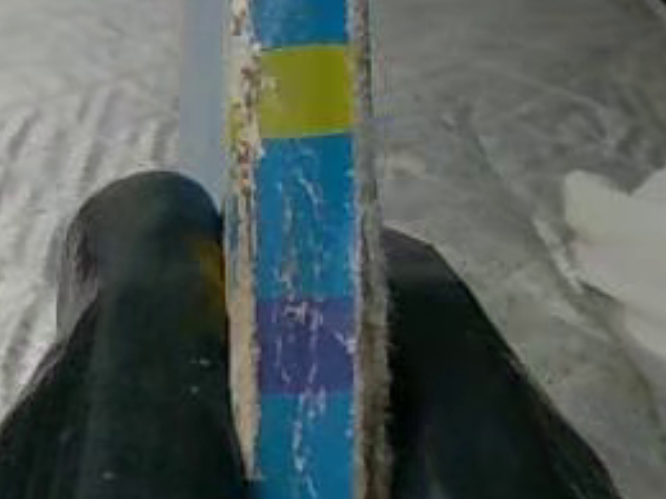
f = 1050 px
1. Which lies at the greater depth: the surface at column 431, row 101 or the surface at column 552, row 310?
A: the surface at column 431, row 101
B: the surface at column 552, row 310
A: the surface at column 431, row 101
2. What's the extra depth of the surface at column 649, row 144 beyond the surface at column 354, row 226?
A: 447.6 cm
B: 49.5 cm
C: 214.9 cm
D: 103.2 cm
D: 103.2 cm
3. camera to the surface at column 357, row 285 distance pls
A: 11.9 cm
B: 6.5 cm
B: 6.5 cm
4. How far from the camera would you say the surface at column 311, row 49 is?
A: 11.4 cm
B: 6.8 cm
B: 6.8 cm
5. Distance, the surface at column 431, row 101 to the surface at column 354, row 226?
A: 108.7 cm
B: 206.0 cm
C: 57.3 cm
A: 108.7 cm
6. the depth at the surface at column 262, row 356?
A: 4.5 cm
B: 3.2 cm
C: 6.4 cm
C: 6.4 cm
